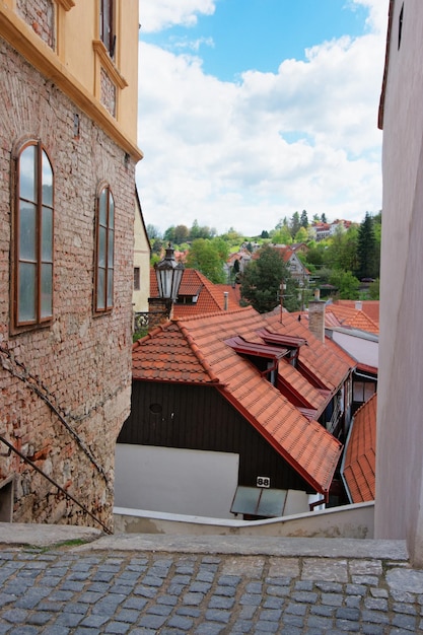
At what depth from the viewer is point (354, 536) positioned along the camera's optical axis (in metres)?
9.34

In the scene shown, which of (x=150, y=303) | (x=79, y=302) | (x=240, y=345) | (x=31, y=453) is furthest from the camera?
(x=240, y=345)

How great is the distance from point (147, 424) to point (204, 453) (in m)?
1.28

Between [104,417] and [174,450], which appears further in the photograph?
[174,450]

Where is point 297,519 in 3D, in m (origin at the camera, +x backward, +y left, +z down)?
(-9.14, -1.39, 3.26)

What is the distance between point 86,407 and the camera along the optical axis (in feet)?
22.1

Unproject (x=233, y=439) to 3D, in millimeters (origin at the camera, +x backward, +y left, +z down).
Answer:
(-10812, -426, 2332)

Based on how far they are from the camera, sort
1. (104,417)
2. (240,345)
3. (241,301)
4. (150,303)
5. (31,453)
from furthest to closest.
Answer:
(241,301) > (240,345) > (150,303) > (104,417) > (31,453)

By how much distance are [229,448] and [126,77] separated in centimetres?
671

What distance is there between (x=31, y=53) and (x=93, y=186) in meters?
1.95

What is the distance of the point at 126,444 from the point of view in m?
11.3

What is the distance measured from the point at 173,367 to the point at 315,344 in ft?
36.8

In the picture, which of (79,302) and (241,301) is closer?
(79,302)

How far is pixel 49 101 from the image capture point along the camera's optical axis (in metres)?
5.27

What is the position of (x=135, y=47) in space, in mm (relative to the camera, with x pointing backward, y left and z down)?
(-8289, 1113, -3955)

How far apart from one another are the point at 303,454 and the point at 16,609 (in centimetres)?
844

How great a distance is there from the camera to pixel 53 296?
562 centimetres

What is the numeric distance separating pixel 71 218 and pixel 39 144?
1063 millimetres

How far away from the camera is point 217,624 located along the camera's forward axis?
9.28 ft

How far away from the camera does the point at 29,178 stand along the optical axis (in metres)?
4.97

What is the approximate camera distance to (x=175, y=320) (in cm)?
1229

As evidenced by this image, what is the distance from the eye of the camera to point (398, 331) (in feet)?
20.0
